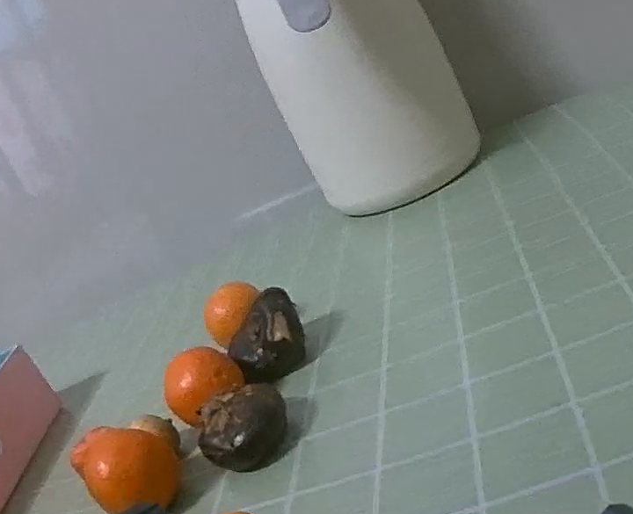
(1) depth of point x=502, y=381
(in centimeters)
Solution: 23.7 cm
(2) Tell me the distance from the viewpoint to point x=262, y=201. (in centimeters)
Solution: 62.0 cm
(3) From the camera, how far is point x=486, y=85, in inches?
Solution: 21.4 in
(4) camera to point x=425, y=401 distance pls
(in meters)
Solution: 0.251 m
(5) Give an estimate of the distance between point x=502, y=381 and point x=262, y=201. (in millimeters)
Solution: 414 mm
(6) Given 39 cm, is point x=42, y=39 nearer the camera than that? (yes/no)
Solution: No
